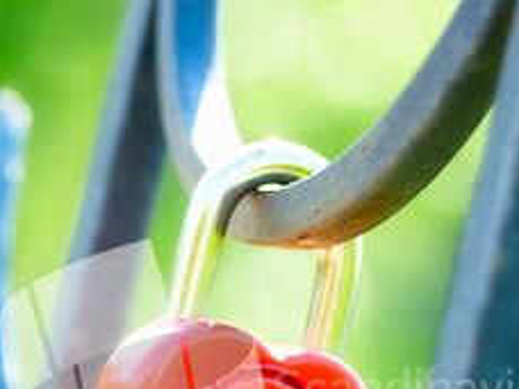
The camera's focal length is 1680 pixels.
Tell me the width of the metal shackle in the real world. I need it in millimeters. 33 mm
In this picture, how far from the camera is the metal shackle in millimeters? 271 mm
